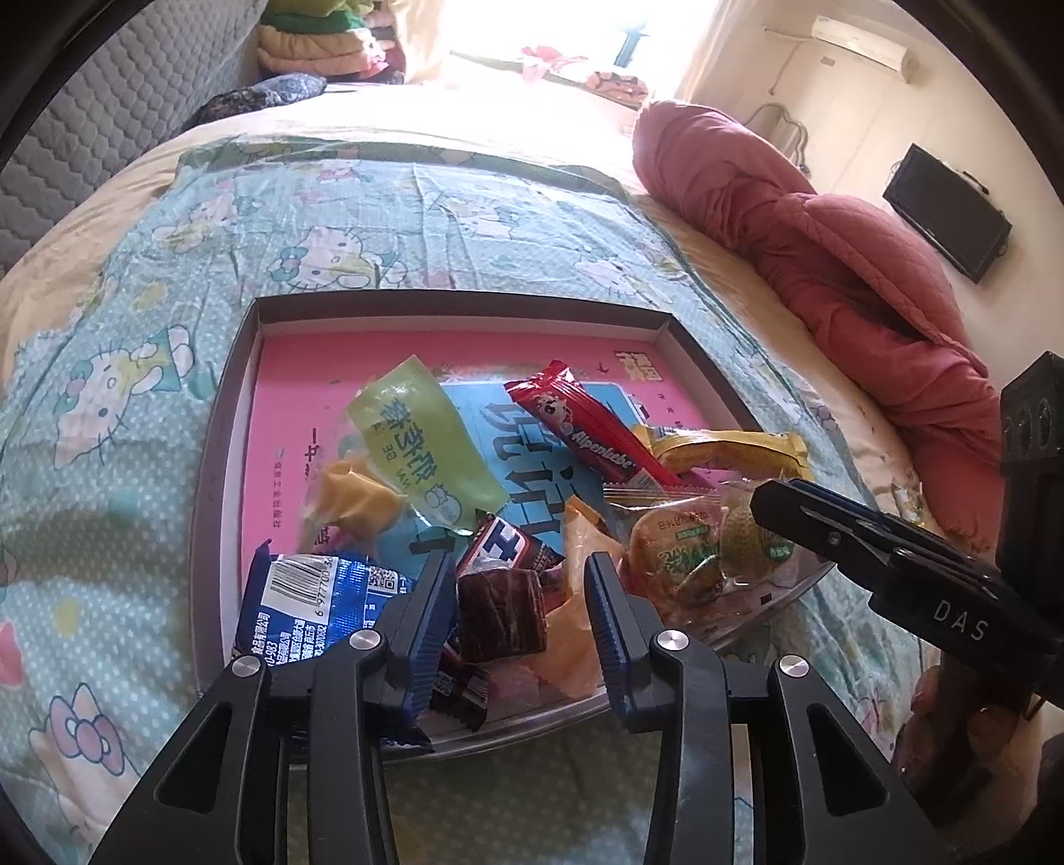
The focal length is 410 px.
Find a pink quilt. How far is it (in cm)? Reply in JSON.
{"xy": [831, 253], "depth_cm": 48.4}
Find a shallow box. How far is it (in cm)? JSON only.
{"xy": [458, 313], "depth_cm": 24.4}
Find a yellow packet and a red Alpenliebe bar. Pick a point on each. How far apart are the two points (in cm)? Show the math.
Yellow packet: at (725, 452), depth ≈ 21.0 cm
Red Alpenliebe bar: at (586, 432), depth ≈ 19.5 cm
Offset across the image ≈ 8.3 cm
Depth offset = 21.0 − 19.5 = 1.5 cm
Distance = √(offset across the image² + depth offset²) = √(8.3² + 1.5²) = 8.4 cm
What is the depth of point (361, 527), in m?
0.133
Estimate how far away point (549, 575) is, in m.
0.150
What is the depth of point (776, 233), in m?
0.564
